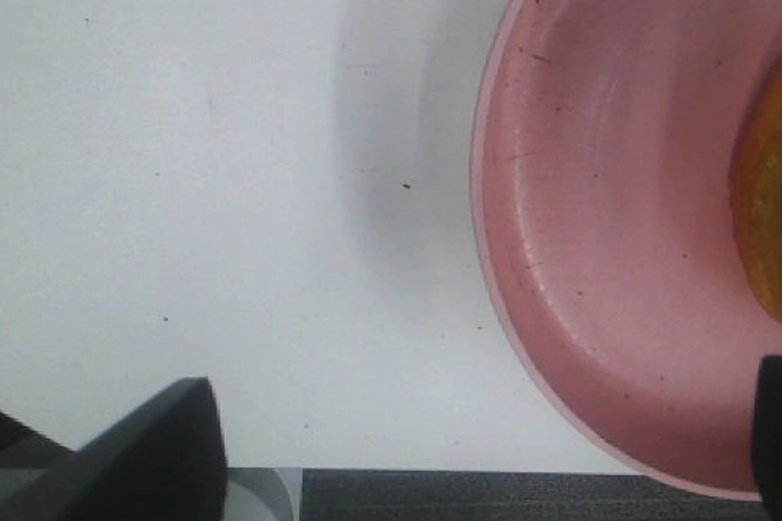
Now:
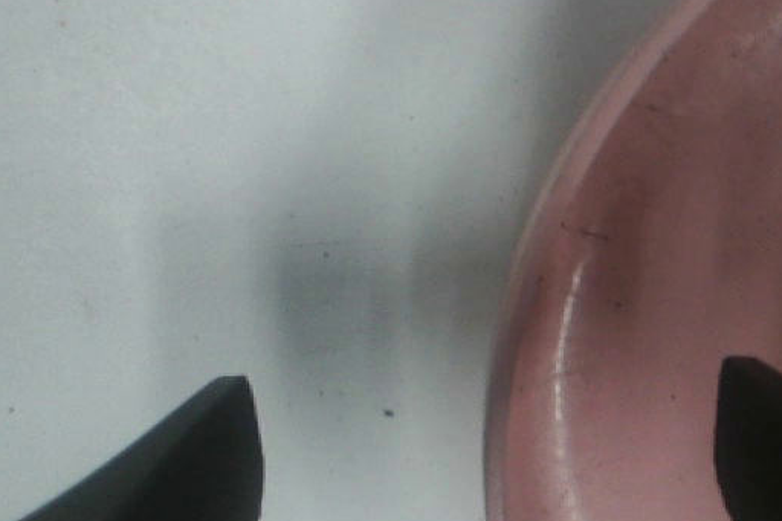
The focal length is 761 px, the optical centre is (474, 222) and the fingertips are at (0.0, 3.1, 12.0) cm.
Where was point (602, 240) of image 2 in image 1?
[544, 62]
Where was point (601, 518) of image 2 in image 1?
[548, 259]
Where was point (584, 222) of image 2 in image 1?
[533, 48]
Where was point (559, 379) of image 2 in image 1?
[519, 159]
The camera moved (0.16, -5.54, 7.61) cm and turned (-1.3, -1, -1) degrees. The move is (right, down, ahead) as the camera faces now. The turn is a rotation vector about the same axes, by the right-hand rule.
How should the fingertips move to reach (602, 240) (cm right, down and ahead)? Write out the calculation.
In image 1: (544, 62)
Lens distortion: small
Without the rotation = (544, 62) rotated by (1.3, 1, 1) degrees = (561, 45)
Parallax in y = 45 - 240 = -195 px
Pixels from centre = 45 - 222 = -177 px
Depth = (focal length * move down - pixels from centre * move ahead) / parallax = (761 * (-5.54) - (-177) * 7.61) / (-195) = (-4215.94 - (-1346.97)) / (-195) = -2868.97 / (-195) = 14.7 cm
Right of the camera = (x - centre x) * depth / focal length = (602 - 474) * 14.7 / 761 = 2.5 cm
Down from the camera = (y - centre y) * depth / focal length = (240 - 222) * 14.7 / 761 = 0.3 cm
From the fingertips = (right, down, depth) - fingertips = (2.5, 0.3, 14.7) - (0.0, 3.1, 12.0) = (2.5, -2.8, 2.7) cm
Would the fingertips close on that exact spot? no
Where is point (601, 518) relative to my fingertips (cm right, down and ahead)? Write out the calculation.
In image 1: (548, 259)
Lens distortion: small
Without the rotation = (548, 259) rotated by (1.3, 1, 1) degrees = (561, 243)
Parallax in y = 243 - 518 = -275 px
Pixels from centre = 243 - 222 = 21 px
Depth = (focal length * move down - pixels from centre * move ahead) / parallax = (761 * (-5.54) - 21 * 7.61) / (-275) = (-4215.94 - 159.81) / (-275) = -4375.75 / (-275) = 15.9 cm
Right of the camera = (x - centre x) * depth / focal length = (601 - 474) * 15.9 / 761 = 2.7 cm
Down from the camera = (y - centre y) * depth / focal length = (518 - 222) * 15.9 / 761 = 6.2 cm
From the fingertips = (right, down, depth) - fingertips = (2.7, 6.2, 15.9) - (0.0, 3.1, 12.0) = (2.7, 3.1, 3.9) cm
Would the fingertips close on that exact spot? no
